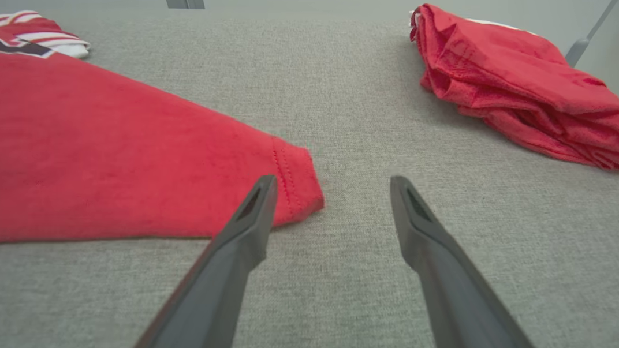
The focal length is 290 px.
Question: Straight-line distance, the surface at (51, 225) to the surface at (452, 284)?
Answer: about 165 mm

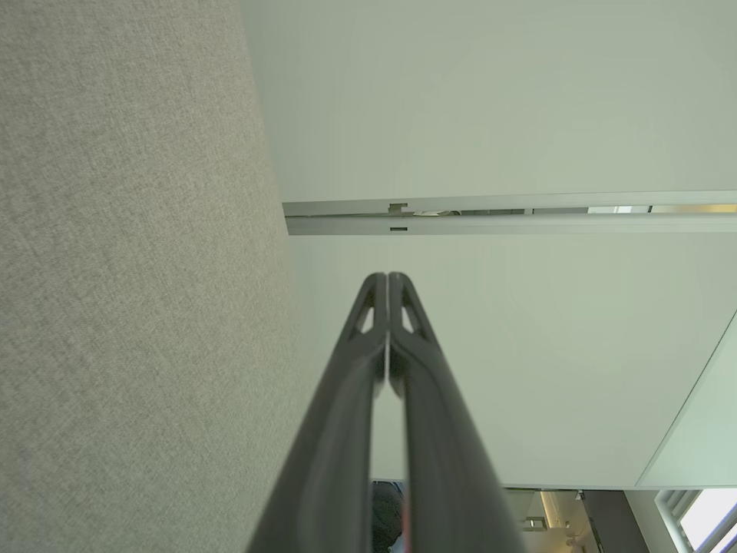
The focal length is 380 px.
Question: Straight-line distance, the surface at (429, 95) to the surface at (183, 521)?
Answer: about 625 mm

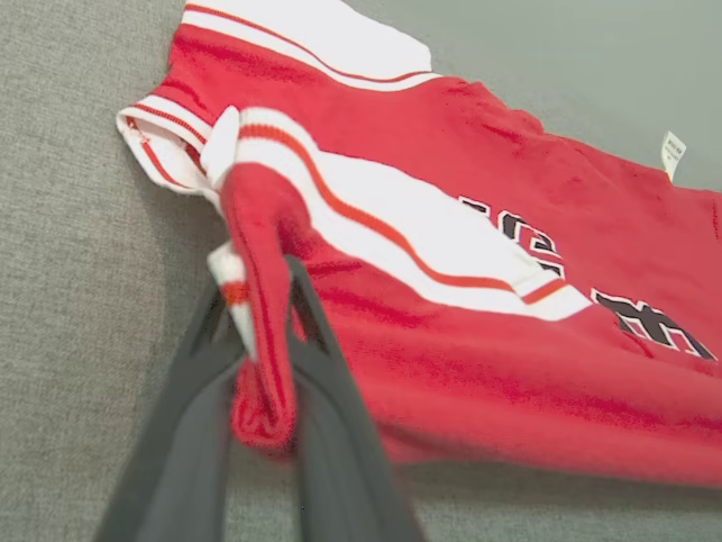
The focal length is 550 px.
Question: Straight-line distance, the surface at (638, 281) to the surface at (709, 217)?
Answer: about 158 mm

